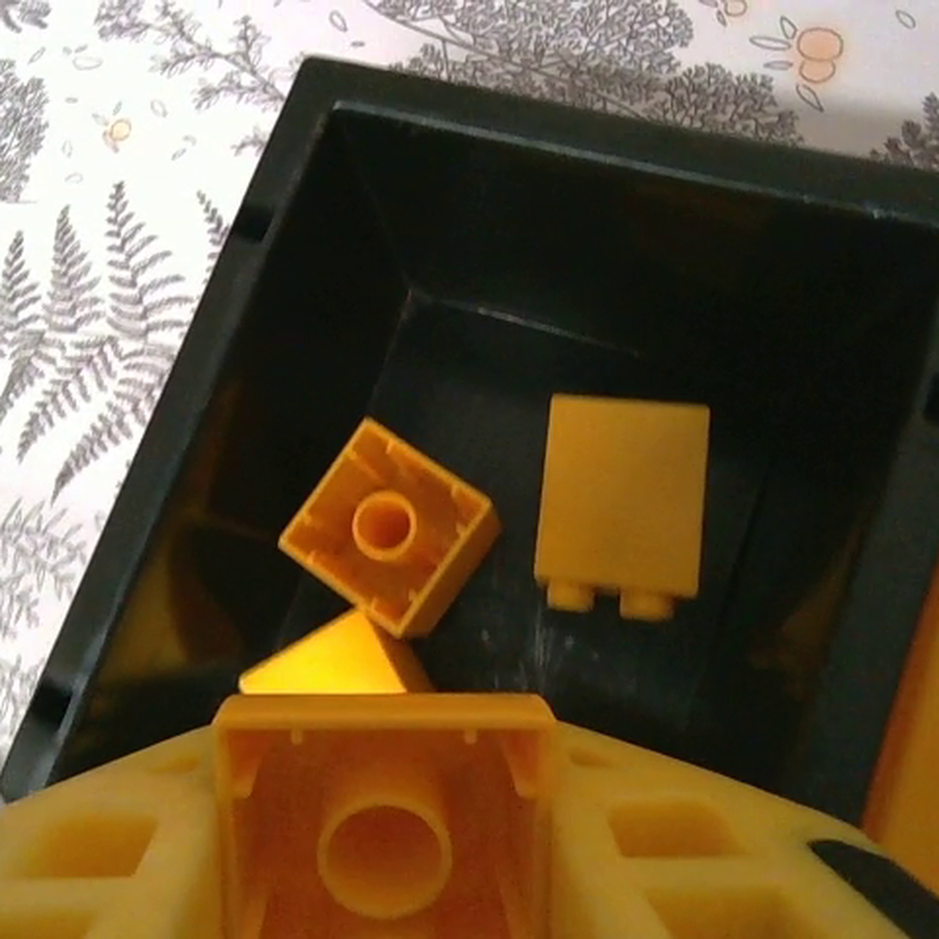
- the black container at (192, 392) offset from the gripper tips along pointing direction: 55mm
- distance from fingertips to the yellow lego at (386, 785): 26mm
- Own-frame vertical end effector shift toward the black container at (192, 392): Up
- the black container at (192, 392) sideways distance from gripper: Left: 31mm
